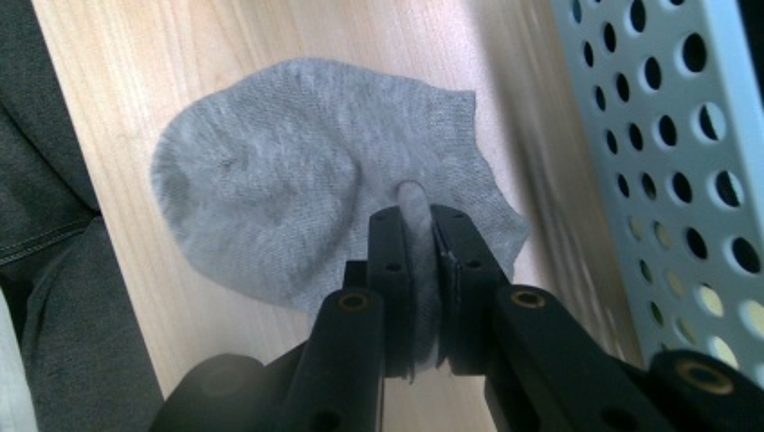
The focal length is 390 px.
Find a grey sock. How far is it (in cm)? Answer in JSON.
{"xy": [287, 157], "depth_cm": 14.6}
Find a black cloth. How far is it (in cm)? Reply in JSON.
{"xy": [94, 387], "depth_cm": 26.0}
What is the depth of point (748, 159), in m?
0.072
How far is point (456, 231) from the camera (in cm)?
9.3
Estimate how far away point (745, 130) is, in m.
0.071
